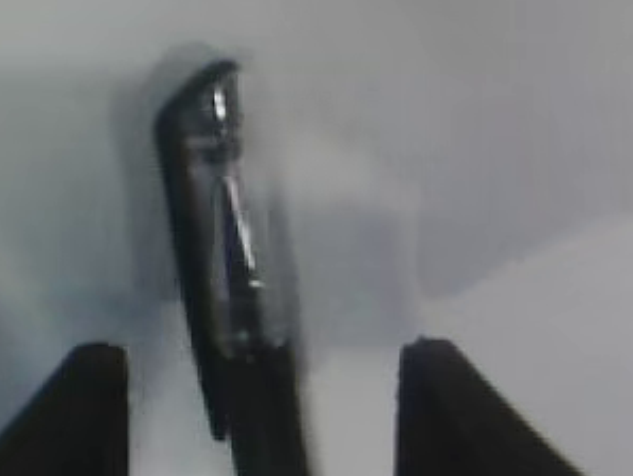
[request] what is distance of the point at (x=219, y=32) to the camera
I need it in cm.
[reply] Depth: 13.1 cm.
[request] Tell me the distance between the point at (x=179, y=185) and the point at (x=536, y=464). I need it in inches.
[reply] That's roughly 2.4 in.
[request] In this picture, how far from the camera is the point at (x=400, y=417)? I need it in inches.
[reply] Its depth is about 4.7 in.
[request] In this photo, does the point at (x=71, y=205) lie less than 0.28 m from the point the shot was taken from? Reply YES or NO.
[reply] YES
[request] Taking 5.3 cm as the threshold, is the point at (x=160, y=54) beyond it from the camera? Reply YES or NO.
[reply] YES
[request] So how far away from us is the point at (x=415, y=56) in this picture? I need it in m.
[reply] Depth: 0.133 m.
